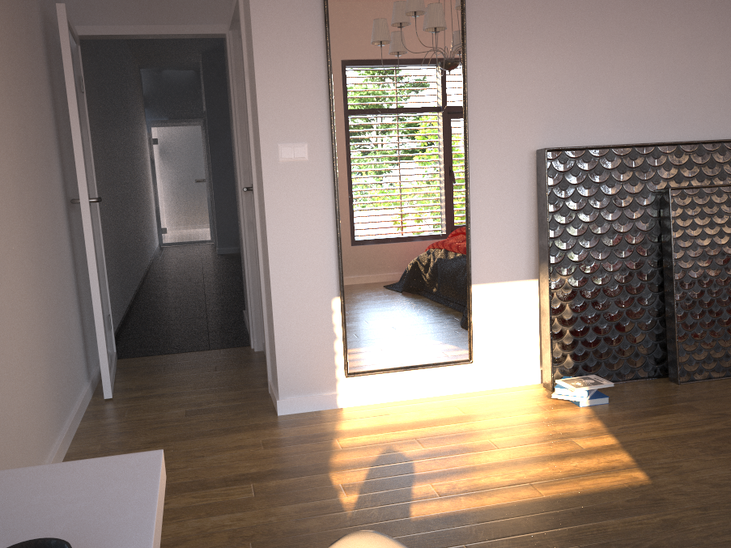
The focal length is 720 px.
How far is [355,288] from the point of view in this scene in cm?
355

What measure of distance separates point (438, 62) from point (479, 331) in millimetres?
1361

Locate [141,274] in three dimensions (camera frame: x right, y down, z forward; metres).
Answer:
(-2.58, 0.01, 8.21)

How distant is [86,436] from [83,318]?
93cm

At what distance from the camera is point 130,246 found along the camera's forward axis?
729 cm

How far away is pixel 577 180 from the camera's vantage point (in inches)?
144

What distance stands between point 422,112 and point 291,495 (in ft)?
6.27

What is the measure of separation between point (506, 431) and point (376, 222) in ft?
3.82

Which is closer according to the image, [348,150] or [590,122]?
[348,150]

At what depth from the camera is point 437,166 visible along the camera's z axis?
3.56 meters

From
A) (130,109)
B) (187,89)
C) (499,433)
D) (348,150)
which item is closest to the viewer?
(499,433)

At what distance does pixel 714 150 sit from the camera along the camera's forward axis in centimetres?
383

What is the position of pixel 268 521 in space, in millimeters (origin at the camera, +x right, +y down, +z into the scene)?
(-338, 863, 2460)

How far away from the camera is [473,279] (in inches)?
146

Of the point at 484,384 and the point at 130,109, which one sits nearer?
the point at 484,384

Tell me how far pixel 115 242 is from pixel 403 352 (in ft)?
11.0

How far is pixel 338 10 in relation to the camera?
3.35m

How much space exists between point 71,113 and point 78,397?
1.46 meters

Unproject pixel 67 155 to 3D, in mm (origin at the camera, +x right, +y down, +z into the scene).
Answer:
(-1694, -675, 4092)

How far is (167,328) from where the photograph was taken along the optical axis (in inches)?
225

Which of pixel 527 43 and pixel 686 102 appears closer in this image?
pixel 527 43

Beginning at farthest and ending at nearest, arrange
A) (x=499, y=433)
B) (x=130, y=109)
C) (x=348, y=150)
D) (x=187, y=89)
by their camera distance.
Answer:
(x=187, y=89) → (x=130, y=109) → (x=348, y=150) → (x=499, y=433)

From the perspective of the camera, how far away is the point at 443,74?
3508 millimetres
